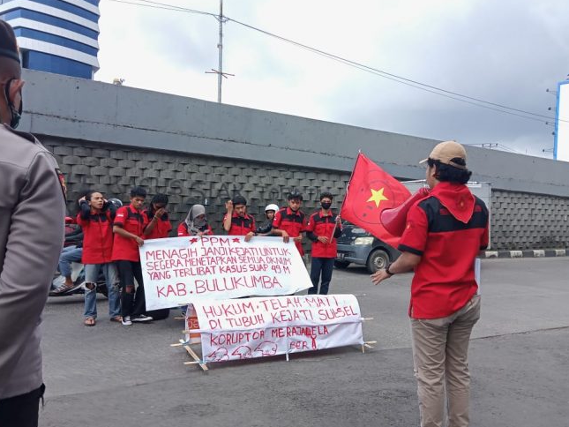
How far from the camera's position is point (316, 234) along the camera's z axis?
8524 millimetres

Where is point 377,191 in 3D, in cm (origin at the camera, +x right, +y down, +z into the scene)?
(99, -24, 580)

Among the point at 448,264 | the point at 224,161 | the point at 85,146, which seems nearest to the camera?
the point at 448,264

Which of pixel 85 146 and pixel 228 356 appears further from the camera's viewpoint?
pixel 85 146

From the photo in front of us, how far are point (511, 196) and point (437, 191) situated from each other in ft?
63.7

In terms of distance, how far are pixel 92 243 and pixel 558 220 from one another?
2130cm

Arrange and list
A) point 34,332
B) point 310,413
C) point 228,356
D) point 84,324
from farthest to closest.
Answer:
1. point 84,324
2. point 228,356
3. point 310,413
4. point 34,332

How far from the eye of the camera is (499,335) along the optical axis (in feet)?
23.5

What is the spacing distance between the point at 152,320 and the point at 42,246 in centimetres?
636

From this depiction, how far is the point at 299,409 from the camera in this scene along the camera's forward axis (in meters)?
4.26

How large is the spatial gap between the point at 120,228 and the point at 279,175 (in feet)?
26.5

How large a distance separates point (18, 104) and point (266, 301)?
4378 millimetres

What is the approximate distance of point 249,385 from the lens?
4.84 metres

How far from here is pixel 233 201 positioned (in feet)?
27.1

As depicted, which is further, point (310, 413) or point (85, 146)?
point (85, 146)

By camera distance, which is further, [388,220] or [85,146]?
[85,146]

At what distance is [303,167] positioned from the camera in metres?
15.4

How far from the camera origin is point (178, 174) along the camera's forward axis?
1311 cm

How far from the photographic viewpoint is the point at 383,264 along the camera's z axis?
13.6 metres

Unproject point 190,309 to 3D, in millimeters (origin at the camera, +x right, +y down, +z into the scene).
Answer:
(-1071, 1085, 6140)

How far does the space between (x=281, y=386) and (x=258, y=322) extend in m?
0.97

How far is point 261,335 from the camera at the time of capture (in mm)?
5616

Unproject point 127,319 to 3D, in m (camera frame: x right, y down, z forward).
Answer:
(-2.13, 1.44, 7.33)
